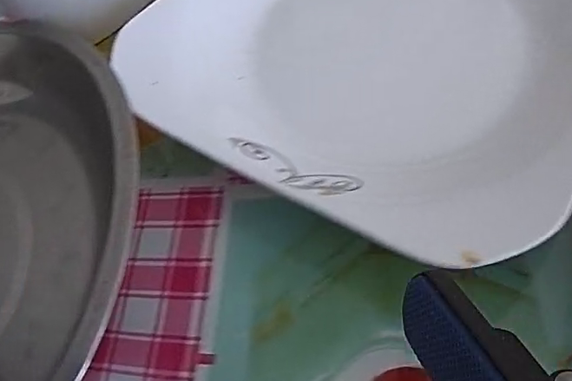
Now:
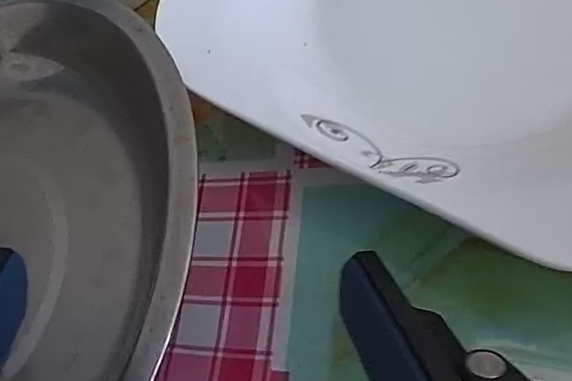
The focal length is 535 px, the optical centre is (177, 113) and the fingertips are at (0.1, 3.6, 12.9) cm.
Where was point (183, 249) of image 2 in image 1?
[120, 253]
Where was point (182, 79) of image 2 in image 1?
[130, 107]
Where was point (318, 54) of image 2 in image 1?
[253, 86]
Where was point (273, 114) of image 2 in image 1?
[206, 137]
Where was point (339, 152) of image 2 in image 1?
[257, 169]
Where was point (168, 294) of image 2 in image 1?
[105, 292]
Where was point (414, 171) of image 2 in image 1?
[320, 185]
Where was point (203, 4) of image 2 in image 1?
[153, 42]
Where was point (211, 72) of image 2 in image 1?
[156, 101]
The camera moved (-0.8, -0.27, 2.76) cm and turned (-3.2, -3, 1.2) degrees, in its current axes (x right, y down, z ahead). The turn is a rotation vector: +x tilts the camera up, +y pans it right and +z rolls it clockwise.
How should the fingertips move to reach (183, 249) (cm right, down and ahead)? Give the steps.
In image 1: (120, 253)
Lens distortion: small
With the camera's turn undone = (120, 253) rotated by (3.2, 3, -1.2) degrees = (151, 222)
Shift in x = 151 - 183 = -32 px
Pixels from centre = 151 - 177 = -26 px
Depth = (focal length · move right - pixels from centre · move ahead) / shift = (535 · (-0.8) - (-26) · 2.76) / (-32) = (-428 - (-71.76)) / (-32) = -356.24 / (-32) = 11.1 cm
Right of the camera = (x - centre x) · depth / focal length = (183 - 177) · 11.1 / 535 = 0.1 cm
Down from the camera = (y - centre y) · depth / focal length = (249 - 113) · 11.1 / 535 = 2.8 cm
Offset = (right, down, depth) - fingertips = (0.1, 2.8, 11.1) - (0.1, 3.6, 12.9) = (0.0, -0.8, -1.8) cm
Is that point where the fingertips would close? maybe
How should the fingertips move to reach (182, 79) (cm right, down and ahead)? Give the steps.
In image 1: (130, 107)
Lens distortion: small
With the camera's turn undone = (130, 107) rotated by (3.2, 3, -1.2) degrees = (158, 78)
Shift in x = 158 - 182 = -24 px
Pixels from centre = 158 - 177 = -19 px
Depth = (focal length · move right - pixels from centre · move ahead) / shift = (535 · (-0.8) - (-19) · 2.76) / (-24) = (-428 - (-52.44)) / (-24) = -375.56 / (-24) = 15.6 cm
Right of the camera = (x - centre x) · depth / focal length = (182 - 177) · 15.6 / 535 = 0.1 cm
Down from the camera = (y - centre y) · depth / focal length = (79 - 113) · 15.6 / 535 = -1.0 cm
Offset = (right, down, depth) - fingertips = (0.1, -1.0, 15.6) - (0.1, 3.6, 12.9) = (0.0, -4.6, 2.7) cm
Is that point where the fingertips would close? no
